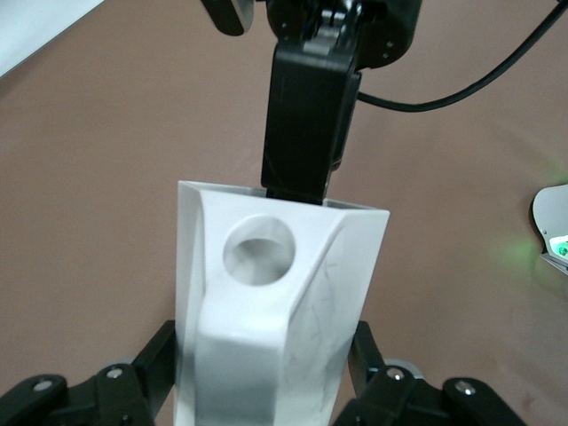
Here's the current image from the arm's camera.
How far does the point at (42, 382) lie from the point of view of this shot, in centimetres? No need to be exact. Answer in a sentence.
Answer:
Its depth is about 10 centimetres.
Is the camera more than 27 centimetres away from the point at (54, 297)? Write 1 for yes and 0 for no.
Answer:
1
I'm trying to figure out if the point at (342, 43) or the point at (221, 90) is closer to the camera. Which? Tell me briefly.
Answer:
The point at (342, 43), I think.
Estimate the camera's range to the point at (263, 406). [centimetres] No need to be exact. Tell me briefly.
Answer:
12 centimetres from the camera.
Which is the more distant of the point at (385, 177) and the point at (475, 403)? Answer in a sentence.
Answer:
The point at (385, 177), it's more distant.
